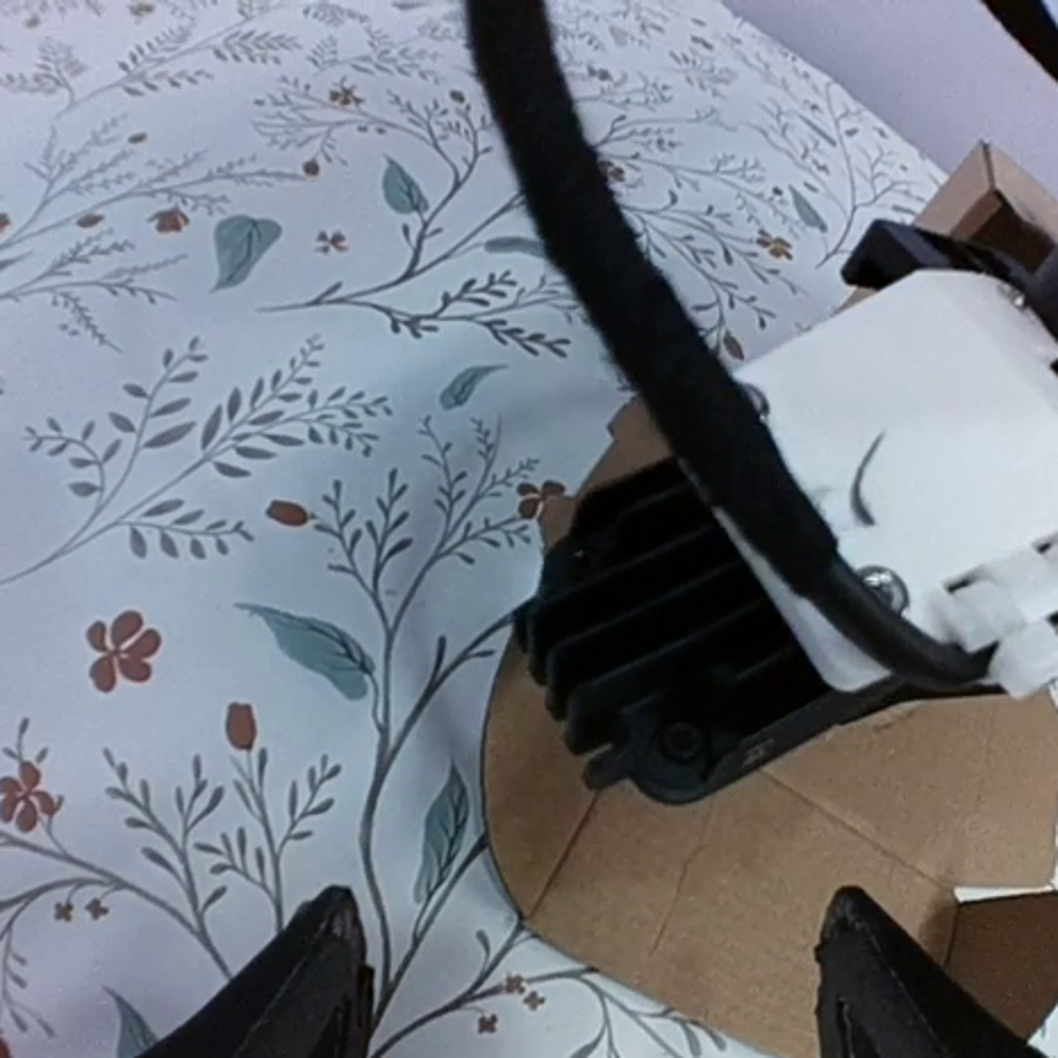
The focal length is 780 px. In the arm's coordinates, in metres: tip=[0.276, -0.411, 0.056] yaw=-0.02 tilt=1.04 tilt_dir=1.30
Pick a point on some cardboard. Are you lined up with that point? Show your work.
Cardboard: at (924, 802)
Spot straight below the gripper: (484, 941)
Gap right in the image ≈ 0.119 m
Gap up in the image ≈ 0.033 m
Image right, in the arm's axes = (cos(yaw), sin(yaw)) = (cos(-0.02), sin(-0.02)) = (1.000, -0.020)
Image up, in the arm's axes = (-sin(yaw), cos(yaw)) = (0.020, 1.000)
Move = gap right × image right + gap up × image up = 0.119 × (1.000, -0.020) + 0.033 × (0.020, 1.000) = (0.120, 0.031) m
New position = tip + move = (0.276, -0.411) + (0.120, 0.031) = (0.396, -0.380) m
Distance to move = √(0.120² + 0.031²) = 0.124 m
Lined up (within 0.02 m)? 0.124 ≥ 0.02, so no
